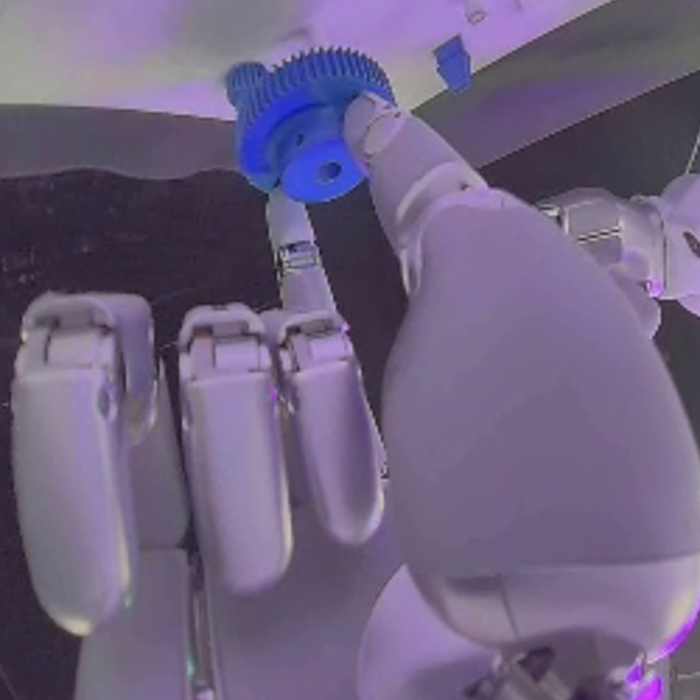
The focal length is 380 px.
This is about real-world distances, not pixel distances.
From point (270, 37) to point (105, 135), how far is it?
0.106 m

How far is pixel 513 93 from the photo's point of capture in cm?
31.5

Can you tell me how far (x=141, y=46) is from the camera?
0.404 feet

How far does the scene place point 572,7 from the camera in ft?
0.552

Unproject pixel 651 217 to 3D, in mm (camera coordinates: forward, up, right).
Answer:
(203, 67, 210)

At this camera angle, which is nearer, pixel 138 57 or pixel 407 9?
pixel 138 57

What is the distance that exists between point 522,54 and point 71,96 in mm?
298

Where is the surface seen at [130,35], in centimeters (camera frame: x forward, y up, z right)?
(11.4, 9.4, -9.1)

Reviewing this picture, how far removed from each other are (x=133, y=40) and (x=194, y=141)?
10.9 centimetres

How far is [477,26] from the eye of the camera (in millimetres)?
183

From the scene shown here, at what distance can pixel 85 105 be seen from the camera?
0.464 feet

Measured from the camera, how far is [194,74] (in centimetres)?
15.6

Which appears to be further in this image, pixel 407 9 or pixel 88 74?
pixel 407 9

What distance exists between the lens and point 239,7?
124mm

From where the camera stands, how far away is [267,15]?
0.134m

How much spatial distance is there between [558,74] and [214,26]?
1.049ft

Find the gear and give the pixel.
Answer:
(315, 121)
